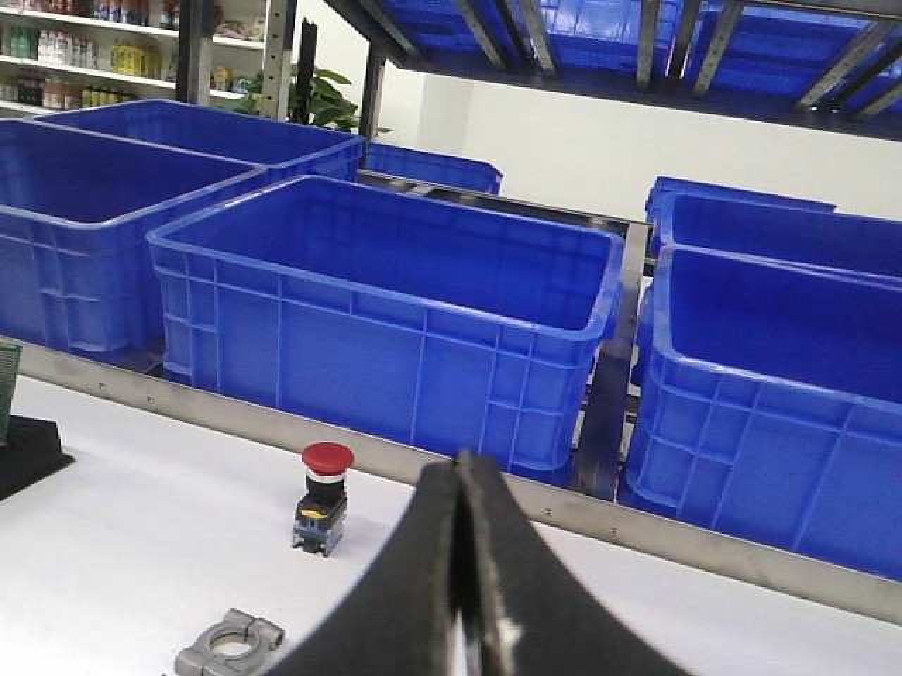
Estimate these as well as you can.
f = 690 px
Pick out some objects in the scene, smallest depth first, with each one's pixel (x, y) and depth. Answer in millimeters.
- black cylinder with red top: [327, 464]; 503 mm
- blue plastic bin: [770, 411]; 526 mm
- black base: [33, 452]; 557 mm
- blue plastic bin: [420, 321]; 587 mm
- blue plastic bin: [859, 245]; 1014 mm
- blue plastic bin: [78, 209]; 1029 mm
- blue plastic bin: [286, 149]; 1231 mm
- blue plastic bin: [416, 165]; 2206 mm

